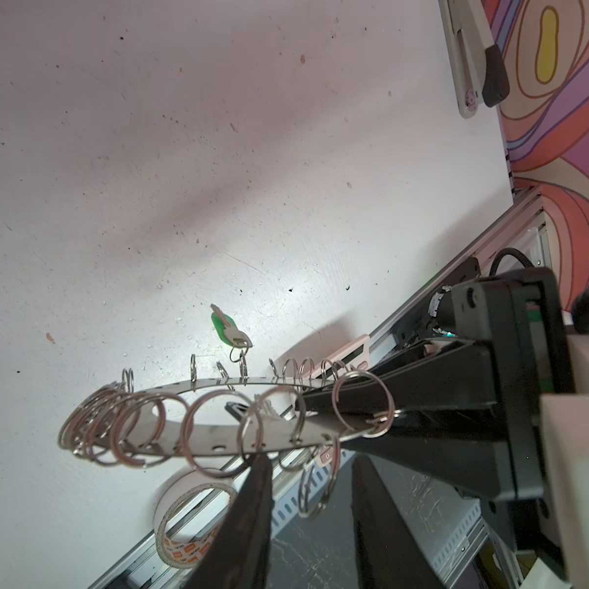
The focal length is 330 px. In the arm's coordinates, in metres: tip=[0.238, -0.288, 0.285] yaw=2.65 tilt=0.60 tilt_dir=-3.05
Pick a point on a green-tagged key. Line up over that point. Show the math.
Green-tagged key: at (219, 317)
Going straight down, the gripper lands at: (172, 307)
Offset right in the image ≈ 0.045 m
Offset up in the image ≈ -0.014 m
Image right, in the arm's axes = (cos(yaw), sin(yaw)) = (cos(2.65), sin(2.65)) = (-0.882, 0.472)
Image up, in the arm's axes = (-sin(yaw), cos(yaw)) = (-0.472, -0.882)
Move = offset right × image right + offset up × image up = 0.045 × (-0.882, 0.472) + (-0.014) × (-0.472, -0.882) = (-0.033, 0.034) m
New position = tip + move = (0.238, -0.288) + (-0.033, 0.034) = (0.205, -0.254) m
Length of the move = √((-0.033)² + 0.034²) = 0.047 m
Already lined up (within 0.02 m)? 0.047 ≥ 0.02, so no
